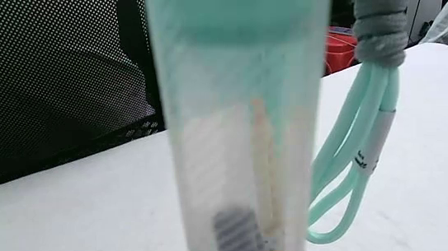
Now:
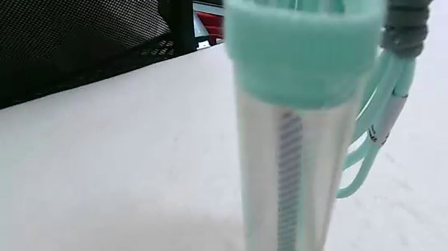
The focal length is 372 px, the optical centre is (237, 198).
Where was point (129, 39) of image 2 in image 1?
[114, 124]
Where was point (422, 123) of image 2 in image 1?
[412, 176]
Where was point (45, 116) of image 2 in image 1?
[13, 199]
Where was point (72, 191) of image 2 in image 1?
out of view
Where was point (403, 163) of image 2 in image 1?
[399, 218]
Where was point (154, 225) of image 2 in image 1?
out of view
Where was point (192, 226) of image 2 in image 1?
out of view
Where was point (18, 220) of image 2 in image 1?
out of view
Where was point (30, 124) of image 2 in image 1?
out of view
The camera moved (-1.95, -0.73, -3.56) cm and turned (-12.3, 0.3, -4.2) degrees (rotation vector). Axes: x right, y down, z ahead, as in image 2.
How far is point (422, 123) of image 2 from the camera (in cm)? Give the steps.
Same point in image 1: (412, 176)
Lens distortion: small
Corrected for the turn = (412, 176) rotated by (12.3, -0.3, 4.2) degrees = (419, 107)
Disparity in y = 107 - 123 = -16 px
Pixels from centre = 107 - 198 = -91 px
Depth = (focal length * move down - pixels from centre * move ahead) / disparity = (372 * (-0.73) - (-91) * (-3.56)) / (-16) = (-271.56 - 323.96) / (-16) = -595.52 / (-16) = 37.2 cm
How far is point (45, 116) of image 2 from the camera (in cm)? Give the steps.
Same point in image 1: (13, 199)
Lens distortion: small
Corrected for the turn = (13, 199) rotated by (12.3, -0.3, 4.2) degrees = (8, 101)
Disparity in x = 8 - 45 = -37 px
Pixels from centre = 8 - 237 = -229 px
Depth = (focal length * move right - pixels from centre * move ahead) / disparity = (372 * (-1.95) - (-229) * (-3.56)) / (-37) = (-725.4 - 815.24) / (-37) = -1540.64 / (-37) = 41.6 cm
